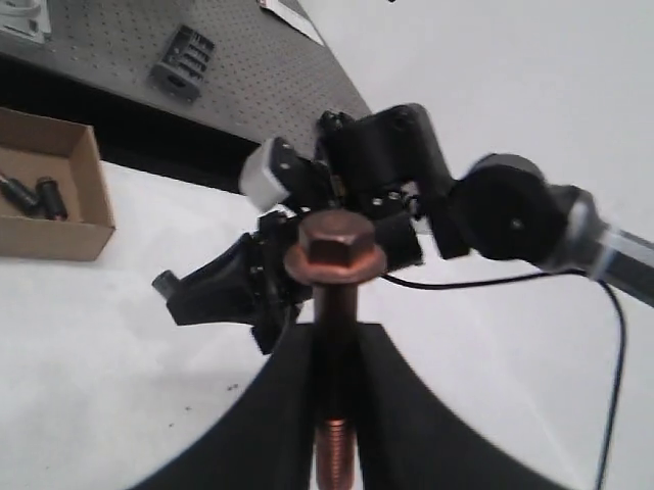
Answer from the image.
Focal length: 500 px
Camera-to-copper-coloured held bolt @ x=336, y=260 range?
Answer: 9.7cm
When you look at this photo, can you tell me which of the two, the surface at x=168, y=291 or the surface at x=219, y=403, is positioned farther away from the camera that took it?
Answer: the surface at x=219, y=403
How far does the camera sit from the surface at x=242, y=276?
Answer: 29.4cm
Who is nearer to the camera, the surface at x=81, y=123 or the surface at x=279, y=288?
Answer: the surface at x=279, y=288
